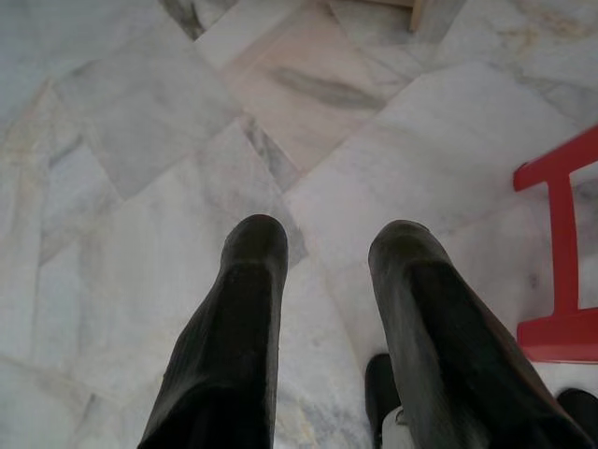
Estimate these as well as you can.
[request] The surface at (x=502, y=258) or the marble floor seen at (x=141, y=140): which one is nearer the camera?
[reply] The surface at (x=502, y=258) is closer.
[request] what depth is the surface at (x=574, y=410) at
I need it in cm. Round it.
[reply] The surface at (x=574, y=410) sits about 56 centimeters away.
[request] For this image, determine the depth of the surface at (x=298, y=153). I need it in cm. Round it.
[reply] I'd say 76 centimeters.
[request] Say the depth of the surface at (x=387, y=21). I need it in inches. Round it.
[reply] 33 inches, roughly.
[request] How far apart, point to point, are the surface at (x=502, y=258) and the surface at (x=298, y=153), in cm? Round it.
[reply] About 42 centimeters, straight-line.
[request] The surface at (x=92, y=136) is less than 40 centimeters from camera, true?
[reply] no
